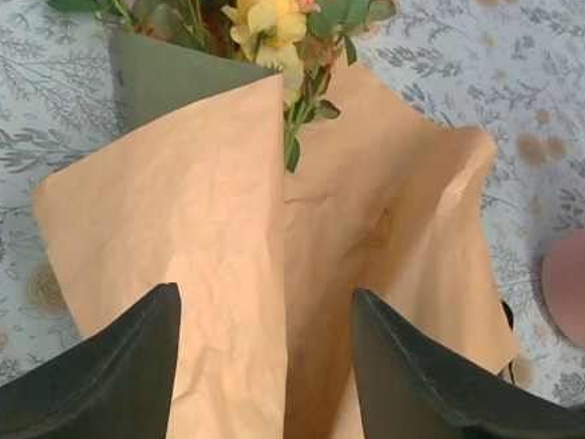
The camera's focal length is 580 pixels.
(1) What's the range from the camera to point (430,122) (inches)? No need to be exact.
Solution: 22
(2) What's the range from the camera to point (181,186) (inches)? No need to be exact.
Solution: 12
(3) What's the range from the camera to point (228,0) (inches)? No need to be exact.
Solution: 18
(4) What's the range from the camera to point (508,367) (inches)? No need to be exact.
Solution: 21
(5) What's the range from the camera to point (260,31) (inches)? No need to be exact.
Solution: 18
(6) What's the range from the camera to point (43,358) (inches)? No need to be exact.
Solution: 15
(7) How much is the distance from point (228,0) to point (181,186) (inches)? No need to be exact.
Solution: 9
